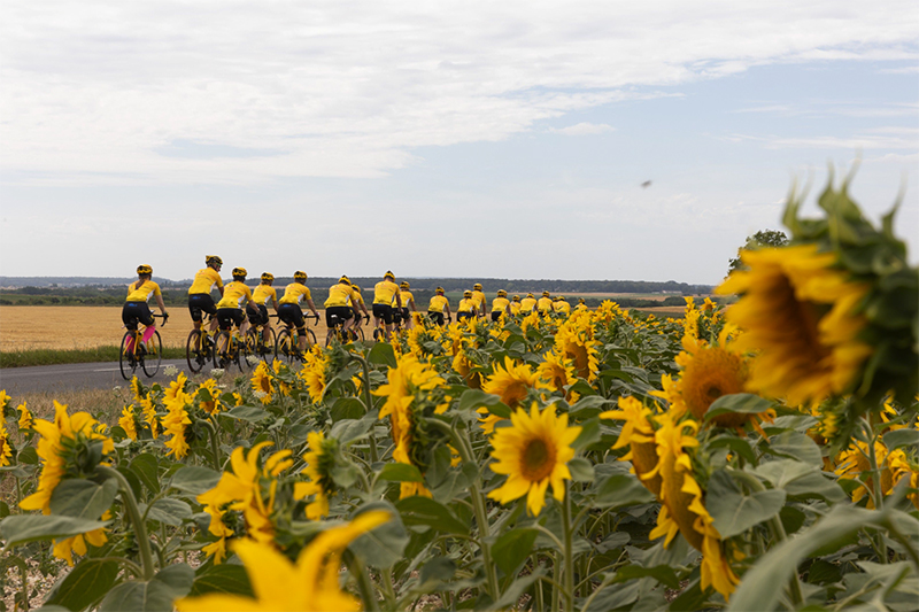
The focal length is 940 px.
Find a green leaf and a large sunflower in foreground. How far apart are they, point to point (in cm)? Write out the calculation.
Green leaf: pixel (739, 505), depth ~ 143.7 cm
Large sunflower in foreground: pixel (798, 323), depth ~ 110.0 cm
Gap in the image plane ~ 28.8 cm
Depth gap = 143.7 - 110.0 = 33.7 cm
Straight-line distance = sqrt(gap in the image plane**2 + depth gap**2) = sqrt(28.8**2 + 33.7**2) = 44.3 cm
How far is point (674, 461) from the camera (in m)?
1.52
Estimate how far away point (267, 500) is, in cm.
141.3
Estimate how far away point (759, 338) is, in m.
1.10
